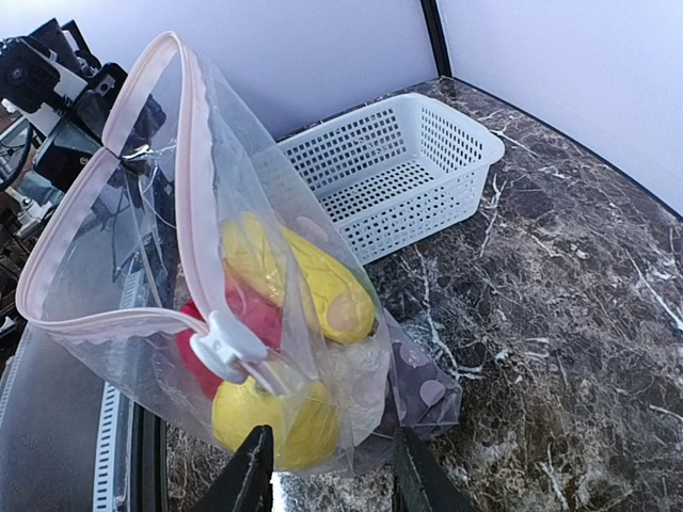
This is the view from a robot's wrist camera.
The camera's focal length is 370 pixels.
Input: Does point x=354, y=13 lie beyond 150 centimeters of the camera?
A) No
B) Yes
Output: A
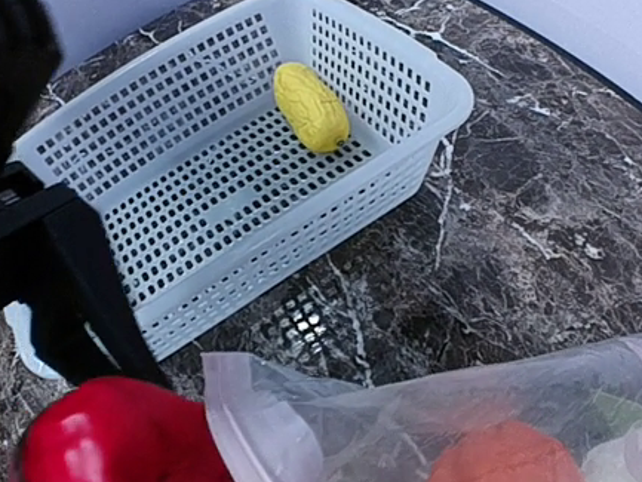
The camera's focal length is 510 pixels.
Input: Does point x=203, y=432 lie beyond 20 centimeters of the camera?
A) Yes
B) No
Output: B
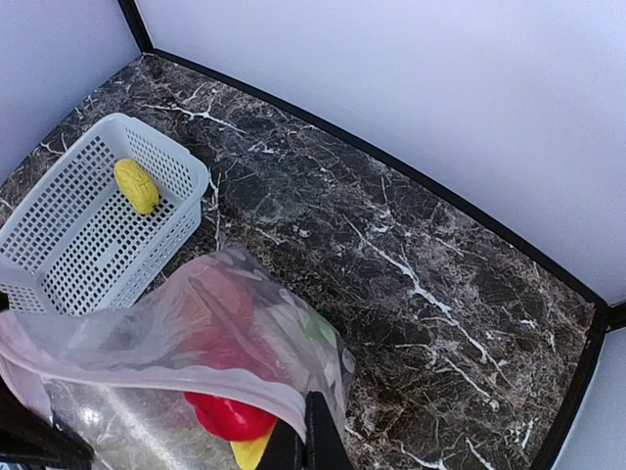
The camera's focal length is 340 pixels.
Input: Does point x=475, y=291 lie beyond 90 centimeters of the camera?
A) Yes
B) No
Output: B
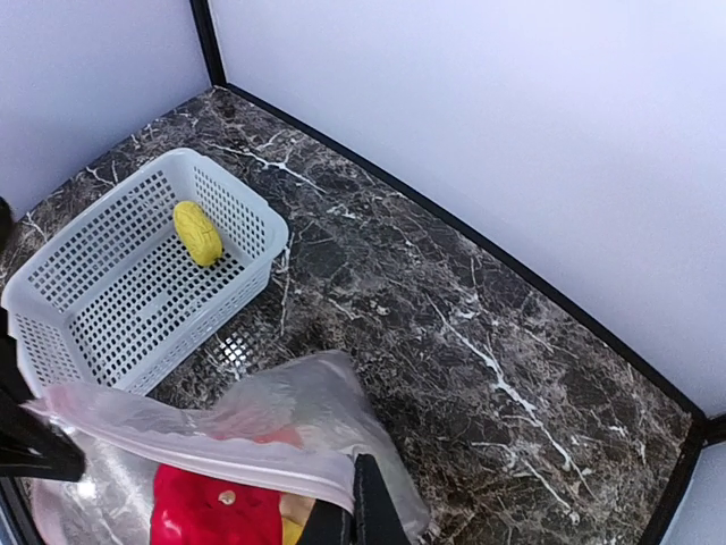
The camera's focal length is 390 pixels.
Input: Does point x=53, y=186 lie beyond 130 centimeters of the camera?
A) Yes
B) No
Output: B
